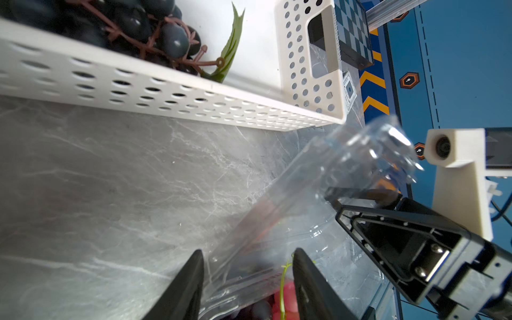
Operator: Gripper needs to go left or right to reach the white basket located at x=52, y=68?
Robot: Left
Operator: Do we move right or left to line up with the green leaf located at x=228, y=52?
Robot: Left
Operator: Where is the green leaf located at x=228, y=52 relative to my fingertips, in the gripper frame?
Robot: Left by 0.018 meters, up by 0.093 meters, forward by 0.103 meters
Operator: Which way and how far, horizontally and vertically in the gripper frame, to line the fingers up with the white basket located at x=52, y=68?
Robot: Left by 0.082 meters, up by 0.085 meters
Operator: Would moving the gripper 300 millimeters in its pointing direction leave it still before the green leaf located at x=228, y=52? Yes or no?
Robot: No
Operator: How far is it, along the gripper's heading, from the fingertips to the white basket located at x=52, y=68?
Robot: Approx. 0.019 meters
